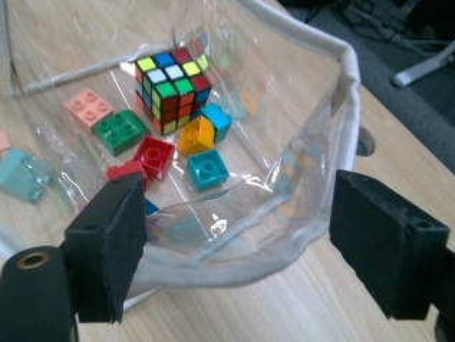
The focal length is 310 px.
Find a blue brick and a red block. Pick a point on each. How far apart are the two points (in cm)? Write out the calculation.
Blue brick: pixel (207, 168), depth ≈ 31.1 cm
Red block: pixel (154, 154), depth ≈ 30.3 cm
Offset in the image plane ≈ 5.3 cm
Depth offset = 31.1 - 30.3 = 0.8 cm
Distance = √(offset in the image plane² + depth offset²) = √(5.3² + 0.8²) = 5.4 cm
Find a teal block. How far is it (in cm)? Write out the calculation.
Pixel: (19, 176)
Edges: (10, 196), (30, 156)
Apparent size = √((30 - 10)² + (196 - 156)²) = 45 px
Real size ≈ 4.1 cm
Distance from the camera = focal length · real size / apparent size = 310 · 4.1 / 45 = 28.2 cm
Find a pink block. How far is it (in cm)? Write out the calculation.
Pixel: (88, 108)
Edges: (72, 96), (99, 120)
Apparent size = √((99 - 72)² + (120 - 96)²) = 36 px
Real size ≈ 3.7 cm
Distance from the camera = focal length · real size / apparent size = 310 · 3.7 / 36 = 31.9 cm
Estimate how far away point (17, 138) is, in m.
0.301
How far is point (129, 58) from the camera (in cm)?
37.4
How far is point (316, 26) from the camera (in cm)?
158.9
